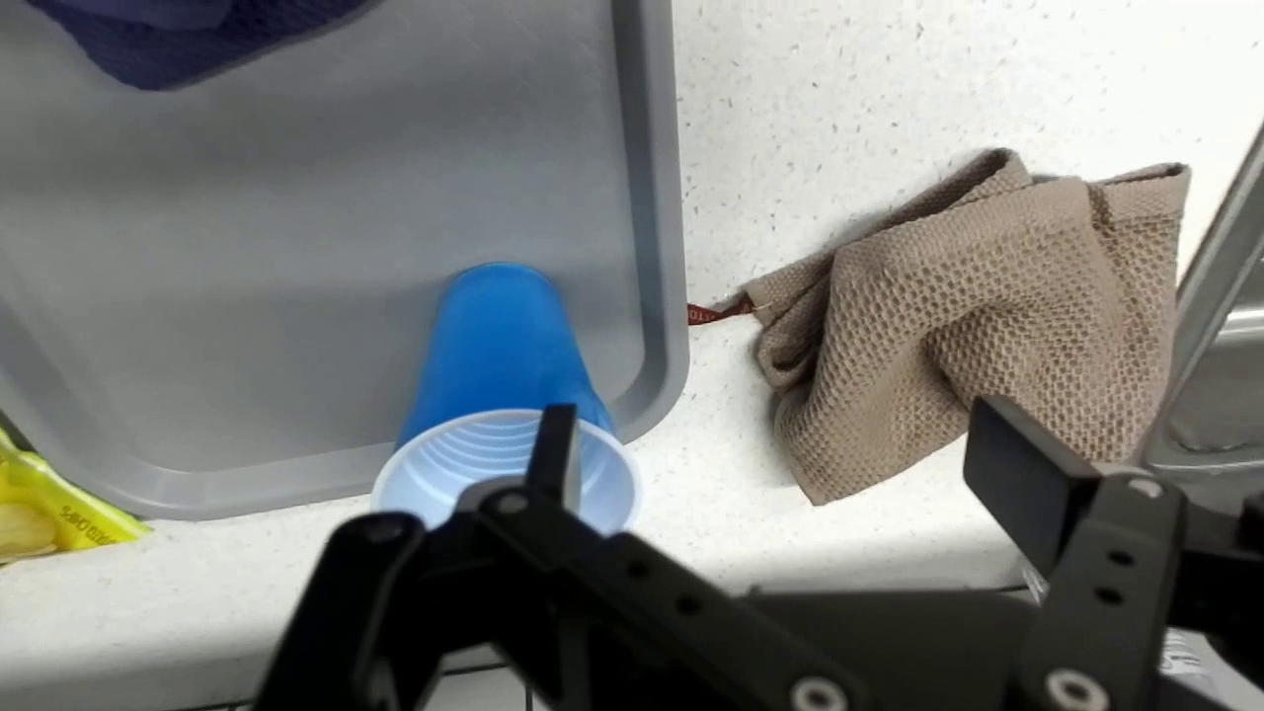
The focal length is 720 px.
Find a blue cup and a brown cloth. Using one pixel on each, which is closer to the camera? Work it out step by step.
Blue cup: at (498, 346), depth ~ 26.2 cm
Brown cloth: at (987, 315), depth ~ 34.6 cm
Comparison: 26.2 < 34.6
Closer to the camera: blue cup
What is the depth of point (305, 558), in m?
0.43
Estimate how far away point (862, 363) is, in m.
0.34
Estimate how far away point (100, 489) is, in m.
0.35
